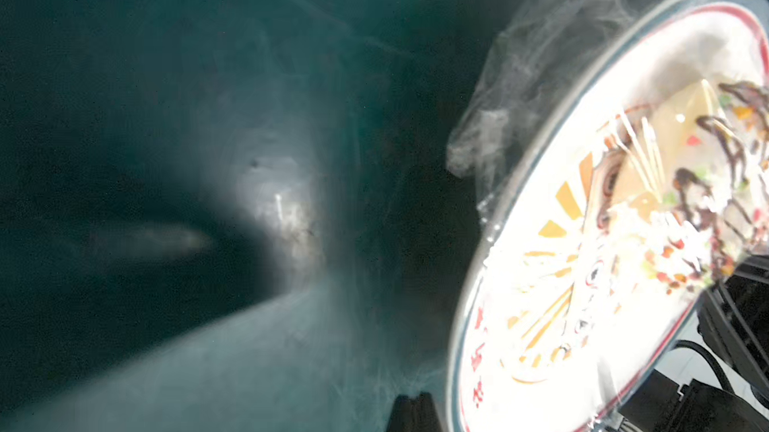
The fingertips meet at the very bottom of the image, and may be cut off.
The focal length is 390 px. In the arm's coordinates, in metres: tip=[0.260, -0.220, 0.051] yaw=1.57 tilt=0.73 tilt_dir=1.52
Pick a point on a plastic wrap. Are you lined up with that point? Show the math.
Plastic wrap: at (643, 139)
Spot straight below the gripper: (328, 328)
Error right in the image ≈ 0.084 m
Error up in the image ≈ 0.051 m
Image right, in the arm's axes = (cos(yaw), sin(yaw)) = (cos(1.57), sin(1.57)) = (0.001, 1.000)
Image up, in the arm's axes = (-sin(yaw), cos(yaw)) = (-1.000, 0.001)
Move = error right * image right + error up * image up = 0.084 * (0.001, 1.000) + 0.051 * (-1.000, 0.001) = (-0.051, 0.084) m
New position = tip + move = (0.260, -0.220) + (-0.051, 0.084) = (0.209, -0.136) m
Length of the move = sqrt((-0.051)^2 + 0.084^2) = 0.098 m
Lined up (within 0.02 m)? 0.098 >= 0.02, so no
